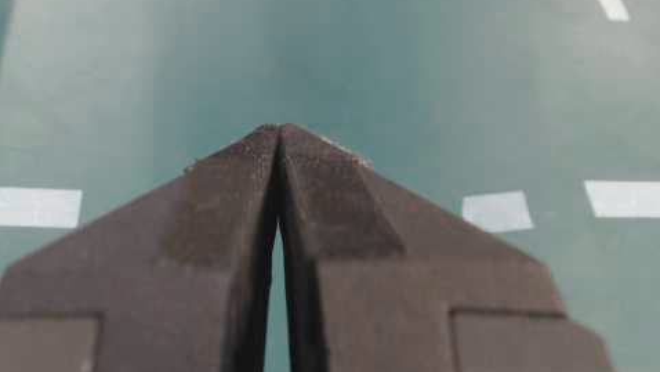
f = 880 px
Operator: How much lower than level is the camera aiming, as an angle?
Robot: 48 deg
